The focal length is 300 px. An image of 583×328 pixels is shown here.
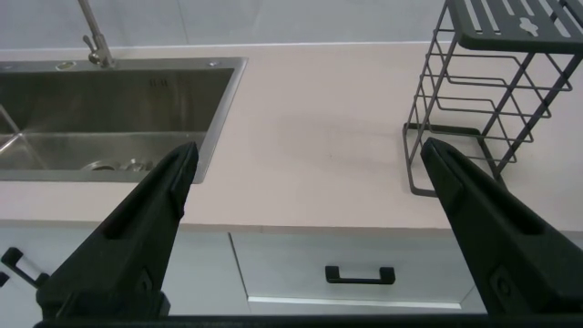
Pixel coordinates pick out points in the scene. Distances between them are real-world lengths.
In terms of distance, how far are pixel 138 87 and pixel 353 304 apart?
2.161 ft

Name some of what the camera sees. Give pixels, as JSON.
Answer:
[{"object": "rack", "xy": [496, 91]}]

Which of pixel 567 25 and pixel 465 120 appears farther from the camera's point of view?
pixel 465 120

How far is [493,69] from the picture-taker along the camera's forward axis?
2.106 ft

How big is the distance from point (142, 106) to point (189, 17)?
248mm

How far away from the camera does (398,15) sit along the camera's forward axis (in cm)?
72.9

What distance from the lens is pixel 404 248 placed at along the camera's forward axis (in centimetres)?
38.8

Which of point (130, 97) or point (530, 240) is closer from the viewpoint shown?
point (530, 240)

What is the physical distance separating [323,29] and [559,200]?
1.977 ft

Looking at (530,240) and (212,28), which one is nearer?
(530,240)

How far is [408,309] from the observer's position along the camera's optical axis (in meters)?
0.513

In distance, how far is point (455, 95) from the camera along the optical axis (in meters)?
0.560

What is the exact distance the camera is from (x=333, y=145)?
1.474 ft

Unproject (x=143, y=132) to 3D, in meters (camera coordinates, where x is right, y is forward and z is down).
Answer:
(-0.376, 0.763, -0.091)

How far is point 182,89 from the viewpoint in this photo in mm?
697

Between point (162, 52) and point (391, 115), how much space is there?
59.3 centimetres

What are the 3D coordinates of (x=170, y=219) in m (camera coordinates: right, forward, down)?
(-0.040, 0.099, 0.017)

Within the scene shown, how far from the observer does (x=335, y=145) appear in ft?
1.474
